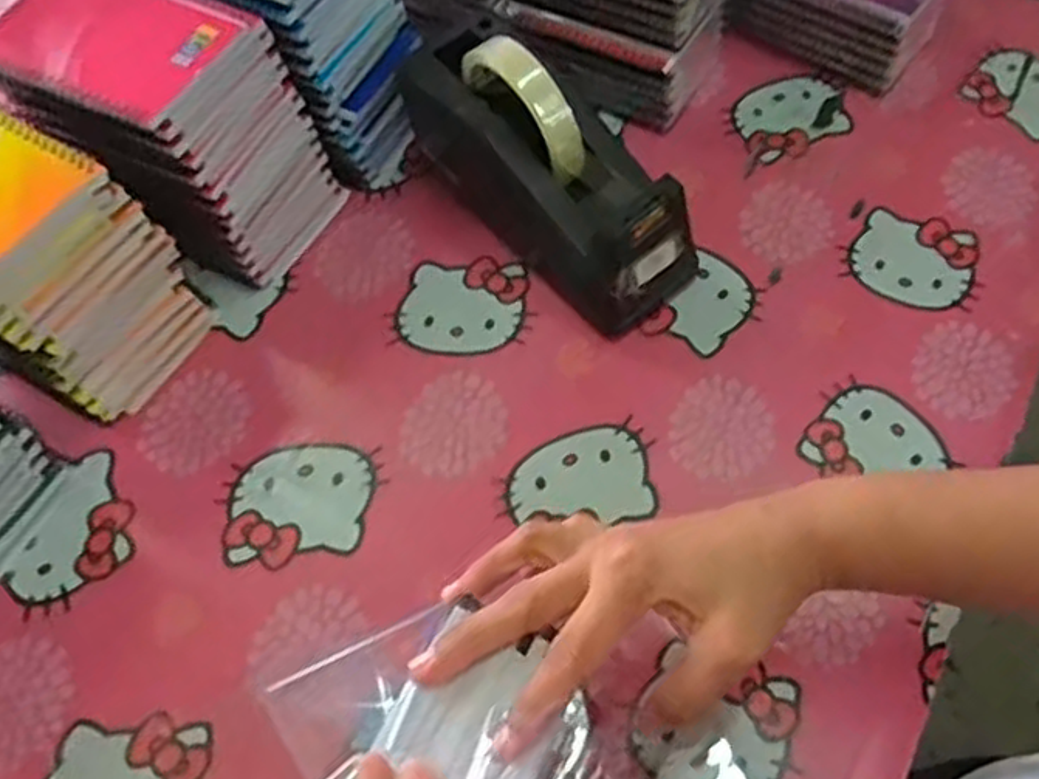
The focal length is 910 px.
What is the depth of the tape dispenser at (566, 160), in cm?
56.1
